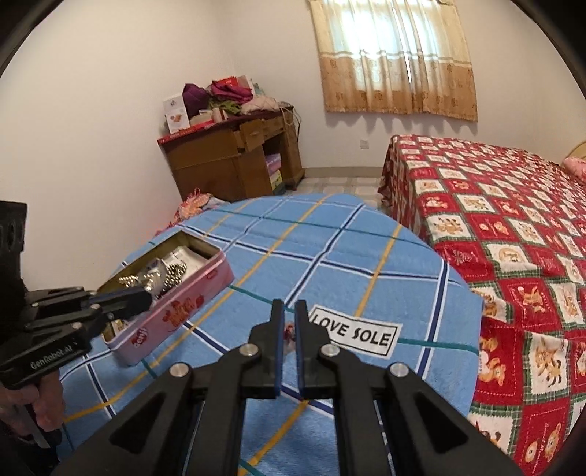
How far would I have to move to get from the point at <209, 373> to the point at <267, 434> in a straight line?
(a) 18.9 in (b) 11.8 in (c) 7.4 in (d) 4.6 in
d
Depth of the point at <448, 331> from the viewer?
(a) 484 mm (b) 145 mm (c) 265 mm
b
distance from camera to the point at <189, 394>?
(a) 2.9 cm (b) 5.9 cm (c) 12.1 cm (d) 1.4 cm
b
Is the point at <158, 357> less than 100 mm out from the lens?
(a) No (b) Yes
a
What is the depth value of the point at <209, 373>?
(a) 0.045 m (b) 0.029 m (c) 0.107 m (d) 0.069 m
d
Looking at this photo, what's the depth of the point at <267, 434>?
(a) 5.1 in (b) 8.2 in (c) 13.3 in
a
